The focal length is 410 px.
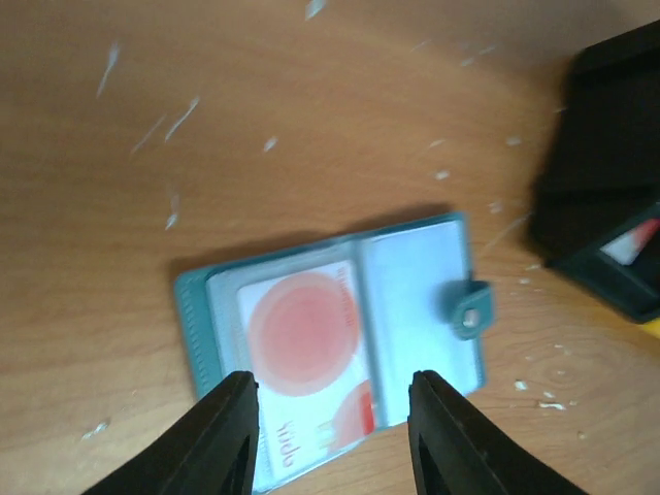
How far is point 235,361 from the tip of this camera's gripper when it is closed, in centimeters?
7.7

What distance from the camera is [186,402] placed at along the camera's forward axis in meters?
0.165

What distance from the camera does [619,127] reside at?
24.2 cm

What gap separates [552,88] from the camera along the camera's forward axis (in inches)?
10.93

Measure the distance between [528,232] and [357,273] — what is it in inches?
5.73

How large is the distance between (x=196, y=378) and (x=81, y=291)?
0.054 metres

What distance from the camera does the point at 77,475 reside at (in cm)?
14.7

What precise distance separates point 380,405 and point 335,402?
27 millimetres

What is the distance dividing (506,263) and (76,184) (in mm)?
239

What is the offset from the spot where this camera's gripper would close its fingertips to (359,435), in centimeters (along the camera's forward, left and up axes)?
(9.5, -1.4, -5.4)

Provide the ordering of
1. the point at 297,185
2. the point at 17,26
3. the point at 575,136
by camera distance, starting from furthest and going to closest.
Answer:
the point at 575,136 > the point at 297,185 > the point at 17,26

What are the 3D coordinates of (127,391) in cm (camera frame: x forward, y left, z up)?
(15.4, 7.7, -5.5)

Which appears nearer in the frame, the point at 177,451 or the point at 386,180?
the point at 177,451

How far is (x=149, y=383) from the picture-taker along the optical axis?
6.21 inches

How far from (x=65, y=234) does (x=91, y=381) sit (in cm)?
5.5

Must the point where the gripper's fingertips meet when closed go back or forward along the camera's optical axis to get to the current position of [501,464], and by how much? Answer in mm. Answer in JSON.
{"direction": "back", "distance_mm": 39}

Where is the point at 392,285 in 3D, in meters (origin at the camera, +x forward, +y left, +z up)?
(0.199, -0.032, -0.018)

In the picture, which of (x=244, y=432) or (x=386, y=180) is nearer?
(x=244, y=432)

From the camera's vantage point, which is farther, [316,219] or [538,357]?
[538,357]

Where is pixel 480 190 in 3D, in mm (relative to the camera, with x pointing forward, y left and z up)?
(245, -93, 36)

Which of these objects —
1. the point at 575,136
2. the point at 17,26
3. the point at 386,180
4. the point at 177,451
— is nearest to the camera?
the point at 177,451

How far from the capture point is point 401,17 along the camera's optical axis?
0.697ft

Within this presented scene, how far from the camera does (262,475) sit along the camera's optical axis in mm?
168

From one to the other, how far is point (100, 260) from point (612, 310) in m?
0.365

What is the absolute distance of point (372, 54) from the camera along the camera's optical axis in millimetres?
204

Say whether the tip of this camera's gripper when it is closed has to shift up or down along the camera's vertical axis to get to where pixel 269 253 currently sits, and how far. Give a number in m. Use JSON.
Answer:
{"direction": "up", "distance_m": 0.033}

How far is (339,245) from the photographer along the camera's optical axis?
19.0cm
